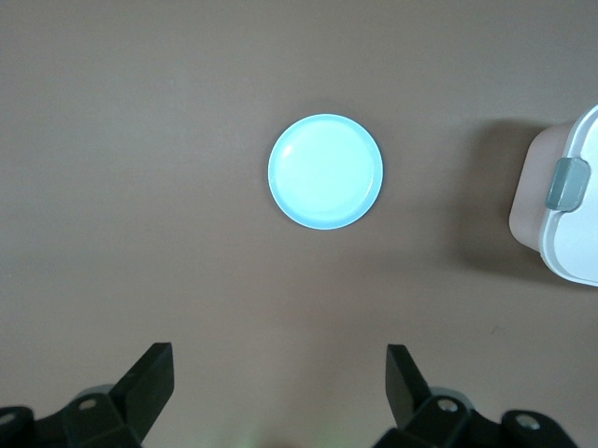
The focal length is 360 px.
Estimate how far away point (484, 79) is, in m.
0.57
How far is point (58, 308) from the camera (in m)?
0.66
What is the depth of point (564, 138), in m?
0.47
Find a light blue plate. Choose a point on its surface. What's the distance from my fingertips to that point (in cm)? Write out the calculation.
Where the fingertips would meet: pixel (279, 364), depth ≈ 16.4 cm
Light blue plate: pixel (324, 167), depth ≈ 59.4 cm
Ahead = object depth − fingertip depth = 59.4 − 16.4 = 43.0 cm
Right of the fingertips ≈ 4.8 cm
Down from the fingertips ≈ -16.1 cm
Straight-line distance = √(ahead² + right² + down²) = √(43.0² + 4.8² + (-16.1)²) = 46.2 cm
